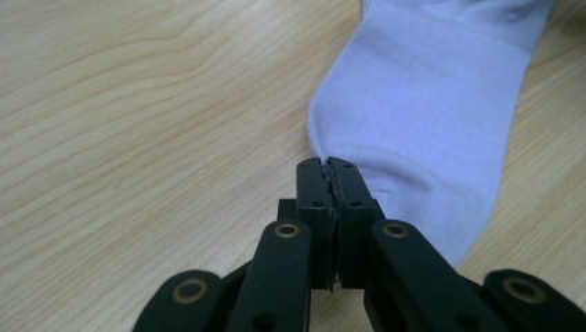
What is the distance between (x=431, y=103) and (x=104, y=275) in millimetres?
139

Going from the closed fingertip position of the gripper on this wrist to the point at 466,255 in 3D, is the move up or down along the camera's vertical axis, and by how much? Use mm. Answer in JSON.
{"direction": "down", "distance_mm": 20}

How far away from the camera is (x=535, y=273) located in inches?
4.14

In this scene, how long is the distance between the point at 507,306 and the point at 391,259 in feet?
0.067

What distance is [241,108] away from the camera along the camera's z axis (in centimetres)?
13.3

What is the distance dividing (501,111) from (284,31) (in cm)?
10.7

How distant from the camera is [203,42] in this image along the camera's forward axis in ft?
0.491

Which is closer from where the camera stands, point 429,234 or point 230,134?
point 429,234

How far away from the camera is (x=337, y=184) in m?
0.085

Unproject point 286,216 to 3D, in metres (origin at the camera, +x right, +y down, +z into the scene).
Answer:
(-0.002, 0.014, 0.082)

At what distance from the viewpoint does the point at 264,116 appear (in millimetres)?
131

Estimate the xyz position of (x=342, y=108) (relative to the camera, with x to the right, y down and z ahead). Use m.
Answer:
(0.019, -0.023, 0.120)

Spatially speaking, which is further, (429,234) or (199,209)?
(199,209)

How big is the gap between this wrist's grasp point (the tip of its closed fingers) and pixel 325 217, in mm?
38

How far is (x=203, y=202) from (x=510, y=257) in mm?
114

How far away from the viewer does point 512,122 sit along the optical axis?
0.128m

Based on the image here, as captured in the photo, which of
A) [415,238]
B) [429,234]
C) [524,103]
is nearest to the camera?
[415,238]

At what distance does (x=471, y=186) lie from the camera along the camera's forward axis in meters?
0.101

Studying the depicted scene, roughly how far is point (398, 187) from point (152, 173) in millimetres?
93

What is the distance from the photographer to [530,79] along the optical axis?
5.65 inches

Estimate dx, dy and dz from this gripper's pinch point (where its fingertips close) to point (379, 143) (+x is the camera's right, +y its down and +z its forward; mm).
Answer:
(22, -16, -4)

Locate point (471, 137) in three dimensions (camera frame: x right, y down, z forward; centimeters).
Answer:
(6.8, -1.1, 11.4)

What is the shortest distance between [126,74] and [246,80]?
0.057m

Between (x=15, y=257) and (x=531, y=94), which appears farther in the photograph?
(x=531, y=94)

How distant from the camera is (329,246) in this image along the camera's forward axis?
77mm

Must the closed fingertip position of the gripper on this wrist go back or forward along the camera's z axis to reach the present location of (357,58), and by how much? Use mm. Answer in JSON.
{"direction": "forward", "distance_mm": 22}

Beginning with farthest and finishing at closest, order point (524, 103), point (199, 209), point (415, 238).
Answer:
point (524, 103), point (199, 209), point (415, 238)
